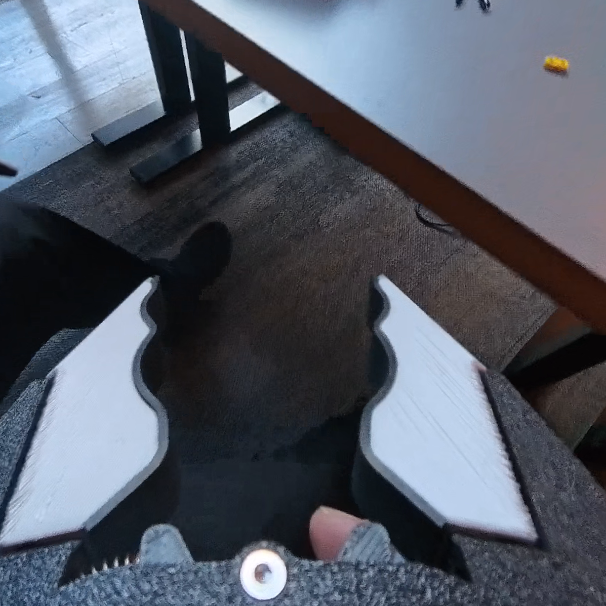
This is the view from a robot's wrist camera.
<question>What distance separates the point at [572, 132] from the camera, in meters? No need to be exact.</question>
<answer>Looks like 0.27 meters.</answer>
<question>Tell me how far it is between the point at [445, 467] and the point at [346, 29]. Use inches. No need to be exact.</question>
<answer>About 13 inches apart.</answer>
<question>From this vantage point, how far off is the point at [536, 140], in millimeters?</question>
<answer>The depth is 269 millimeters.</answer>
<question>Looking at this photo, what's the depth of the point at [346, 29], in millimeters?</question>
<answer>Around 314 millimeters.</answer>
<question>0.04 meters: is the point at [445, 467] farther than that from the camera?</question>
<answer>yes</answer>
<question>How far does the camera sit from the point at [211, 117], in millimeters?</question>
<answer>1123 millimeters, roughly.</answer>
